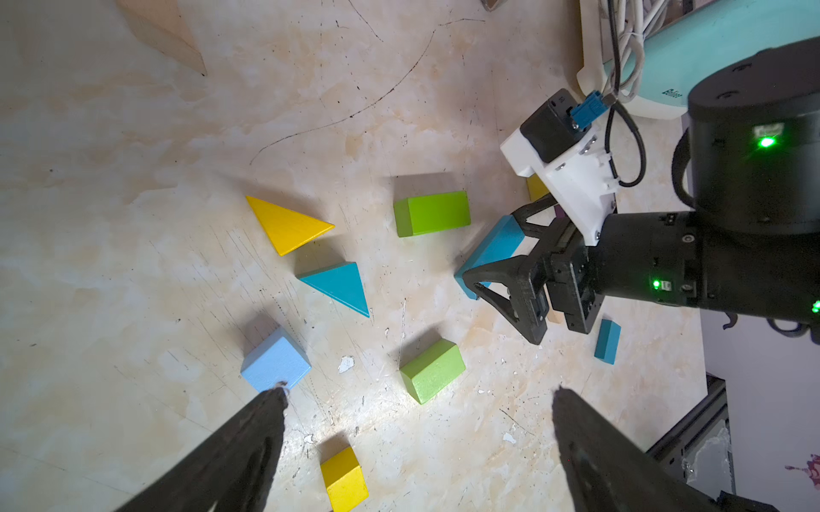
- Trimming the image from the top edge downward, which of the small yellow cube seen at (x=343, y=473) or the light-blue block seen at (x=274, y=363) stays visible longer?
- The small yellow cube
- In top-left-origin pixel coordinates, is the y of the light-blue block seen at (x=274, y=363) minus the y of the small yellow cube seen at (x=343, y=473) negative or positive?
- Negative
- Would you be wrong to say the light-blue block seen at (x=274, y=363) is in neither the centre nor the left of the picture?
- Yes
